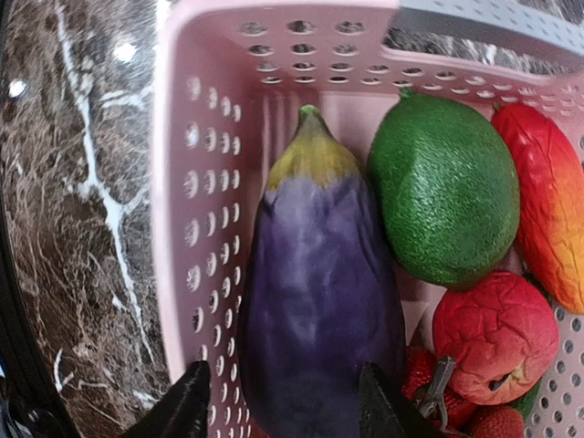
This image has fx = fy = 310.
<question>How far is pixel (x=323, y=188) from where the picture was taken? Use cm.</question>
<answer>9.4 centimetres.</answer>
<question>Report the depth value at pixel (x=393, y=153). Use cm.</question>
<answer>10.5 centimetres.</answer>
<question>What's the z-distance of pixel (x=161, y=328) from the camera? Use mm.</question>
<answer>178 millimetres.</answer>
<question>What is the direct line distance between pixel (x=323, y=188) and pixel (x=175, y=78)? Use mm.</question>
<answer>53 millimetres.</answer>
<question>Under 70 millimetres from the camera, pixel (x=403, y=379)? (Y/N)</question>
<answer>N.</answer>
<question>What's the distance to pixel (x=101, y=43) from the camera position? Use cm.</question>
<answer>15.0 centimetres.</answer>
